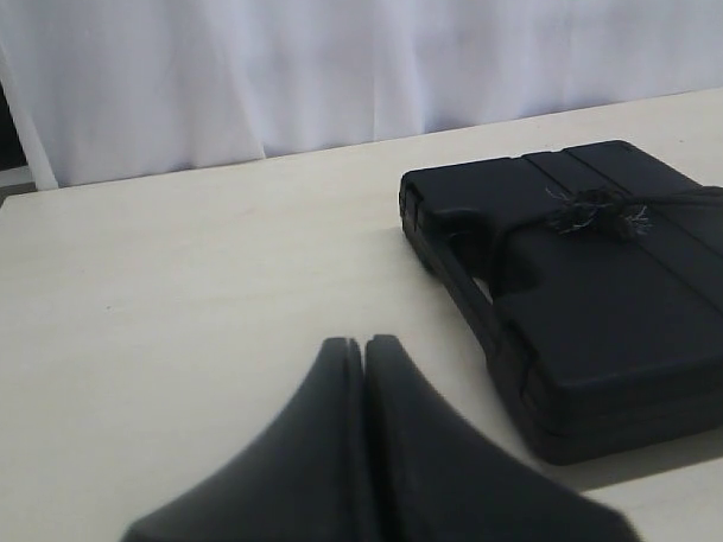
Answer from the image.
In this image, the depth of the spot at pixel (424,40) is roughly sixty-four centimetres.
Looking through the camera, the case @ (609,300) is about thirty-three centimetres away.
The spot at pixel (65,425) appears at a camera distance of thirty-six centimetres.
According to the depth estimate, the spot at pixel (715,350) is thirty centimetres from the camera.
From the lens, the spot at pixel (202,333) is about forty-two centimetres away.
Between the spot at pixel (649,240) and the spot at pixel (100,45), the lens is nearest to the spot at pixel (649,240).
